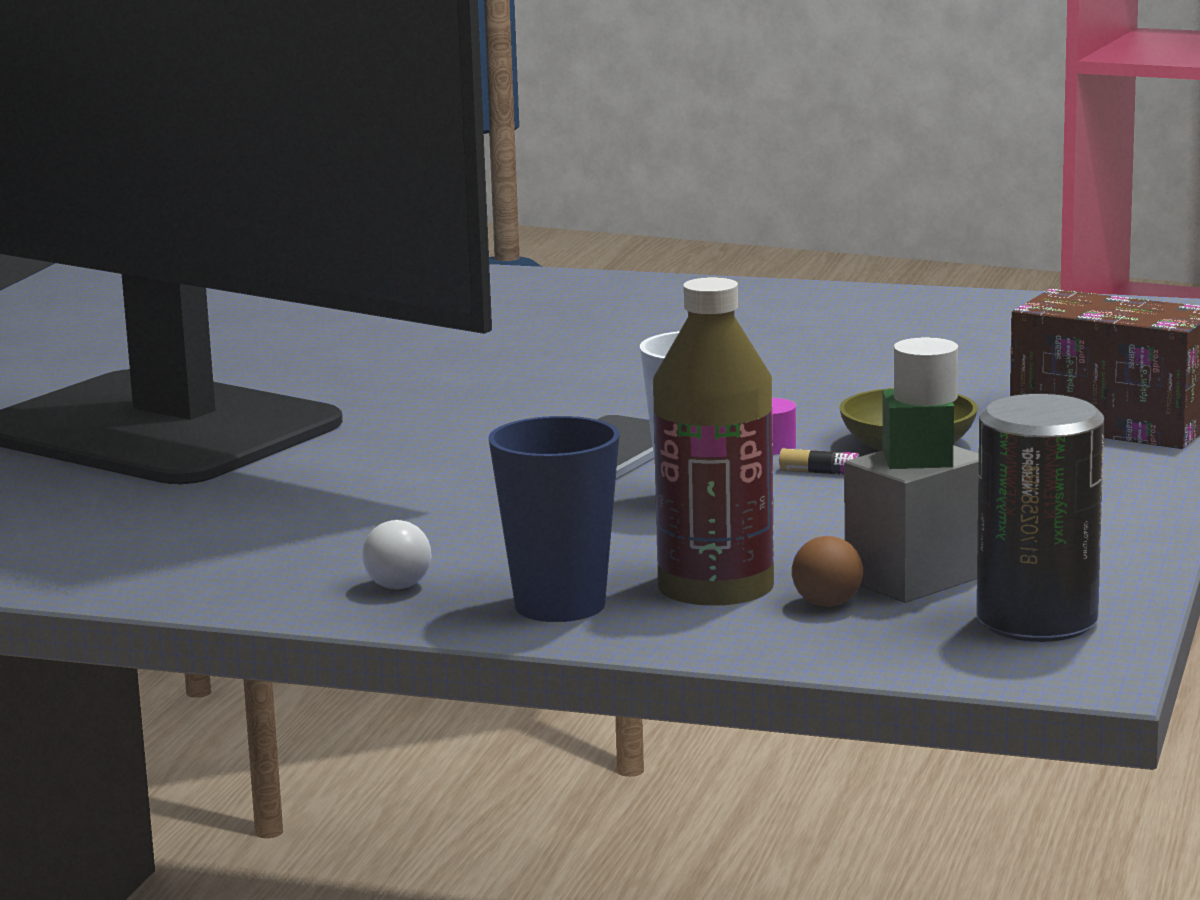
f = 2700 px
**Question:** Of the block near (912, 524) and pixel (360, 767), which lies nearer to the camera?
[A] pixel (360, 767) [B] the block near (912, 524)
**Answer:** [B] the block near (912, 524)

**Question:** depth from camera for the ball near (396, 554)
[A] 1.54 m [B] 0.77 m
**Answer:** [A] 1.54 m

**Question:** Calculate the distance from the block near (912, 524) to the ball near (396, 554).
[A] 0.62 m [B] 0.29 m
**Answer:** [B] 0.29 m

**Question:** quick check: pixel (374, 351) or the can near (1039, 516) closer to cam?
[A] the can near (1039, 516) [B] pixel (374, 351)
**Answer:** [A] the can near (1039, 516)

